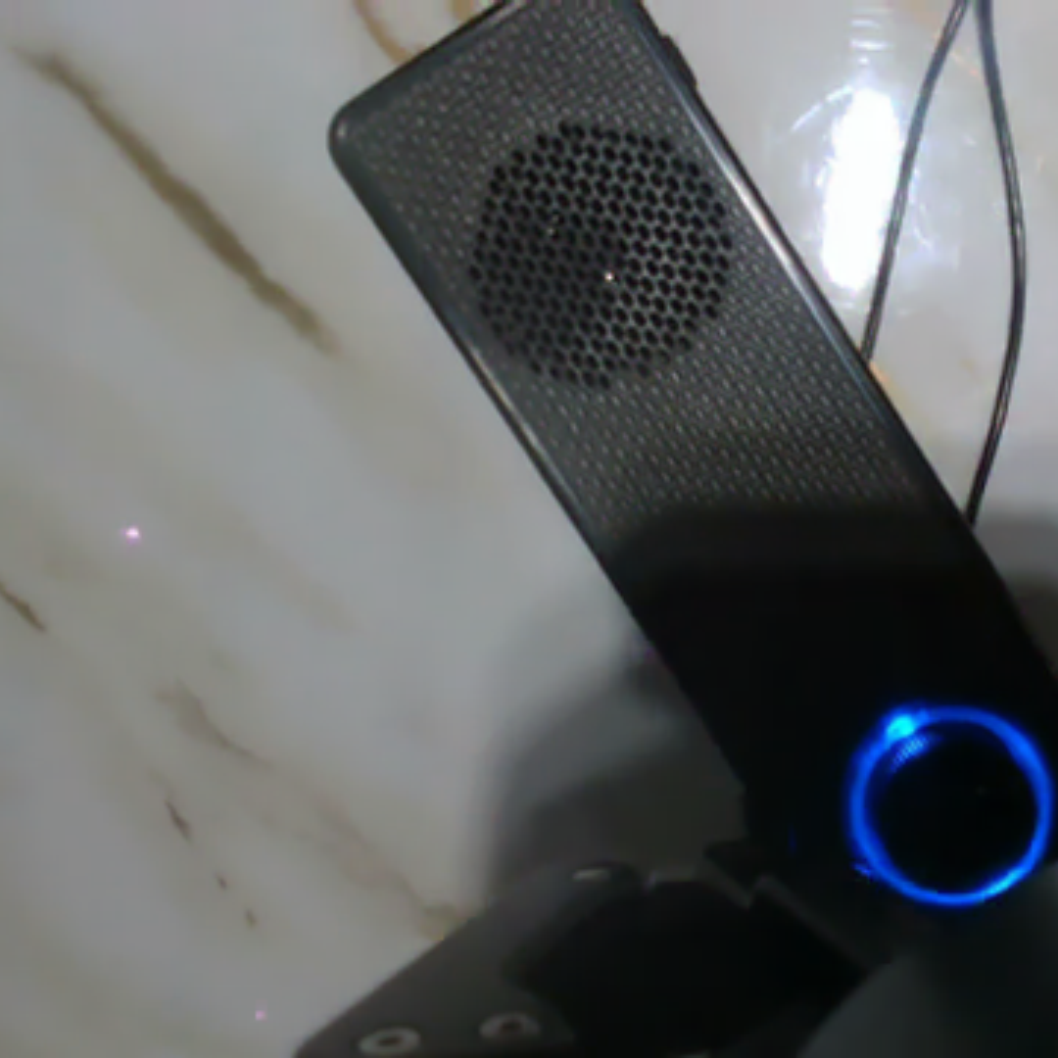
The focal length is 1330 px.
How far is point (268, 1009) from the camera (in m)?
0.310
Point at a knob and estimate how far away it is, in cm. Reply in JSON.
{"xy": [950, 806], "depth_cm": 23.4}
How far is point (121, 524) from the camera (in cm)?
29.8
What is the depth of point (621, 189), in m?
0.229
